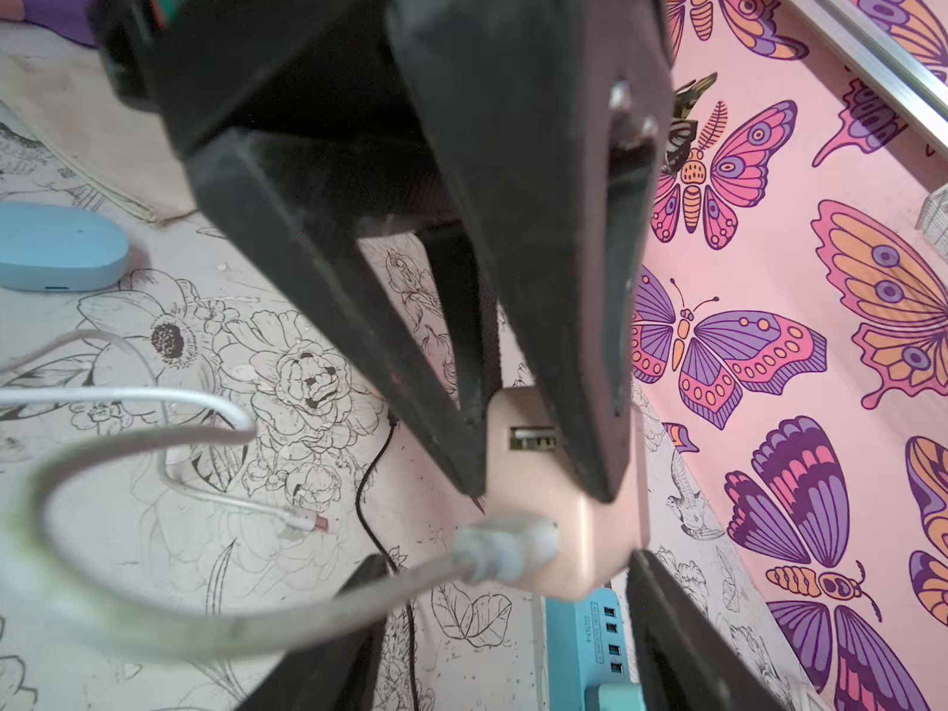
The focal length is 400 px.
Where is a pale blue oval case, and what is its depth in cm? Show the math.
Position in the image: (41, 246)
Edges: (38, 291), (46, 204)
Size in the image = √((46 − 38)² + (291 − 204)²) = 87 px
Physical size ≈ 4.3 cm
Depth = focal length × physical size / size in the image = 400 × 4.3 / 87 = 19.8 cm
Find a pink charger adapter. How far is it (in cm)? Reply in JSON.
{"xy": [564, 492], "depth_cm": 8.1}
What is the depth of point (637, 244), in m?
0.08
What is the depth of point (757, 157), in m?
0.50
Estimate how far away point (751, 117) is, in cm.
49.9
